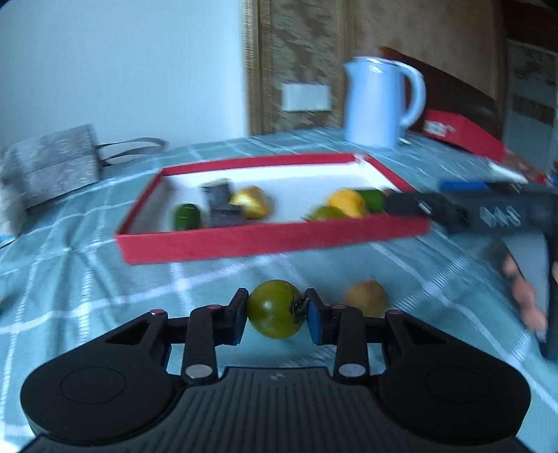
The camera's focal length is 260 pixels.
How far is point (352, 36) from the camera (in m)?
0.73
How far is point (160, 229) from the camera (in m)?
0.27
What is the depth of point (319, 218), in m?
0.23
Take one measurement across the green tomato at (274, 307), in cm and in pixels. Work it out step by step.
Actual size ≈ 3.3 cm
Opposite edges: (274, 279), (274, 339)
Apparent size = 339 − 279 = 60 px
